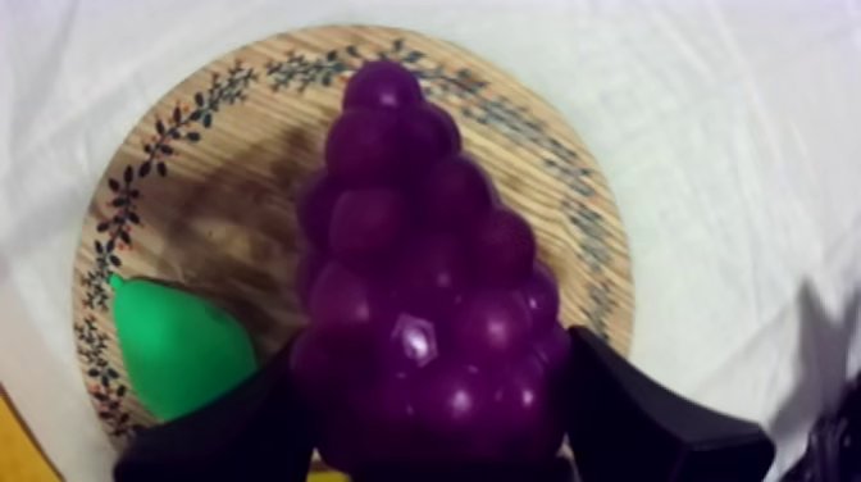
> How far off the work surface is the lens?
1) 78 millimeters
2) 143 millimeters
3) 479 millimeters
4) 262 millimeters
4)
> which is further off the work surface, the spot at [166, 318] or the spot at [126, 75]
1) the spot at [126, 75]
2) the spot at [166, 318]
2)
